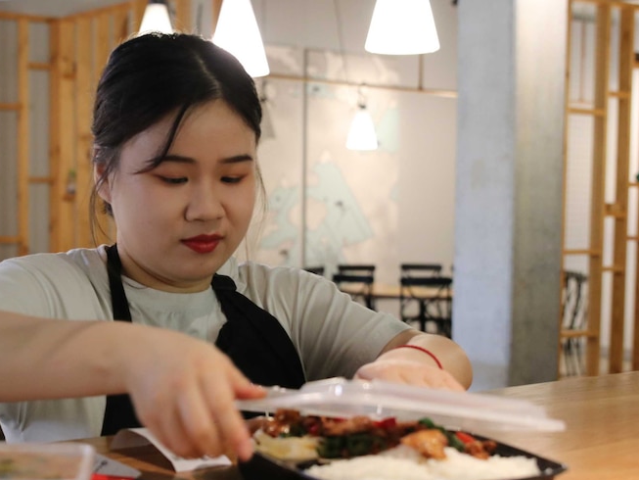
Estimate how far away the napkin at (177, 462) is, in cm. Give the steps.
Edges: (121, 430), (227, 466)
Physical size ~ 15.6 cm
Size in the image = sqrt((227 - 121)**2 + (466 - 430)**2) = 112 px
Focal length ~ 940 px
Distance from the camera = focal length * physical size / size in the image = 940 * 15.6 / 112 = 130.9 cm
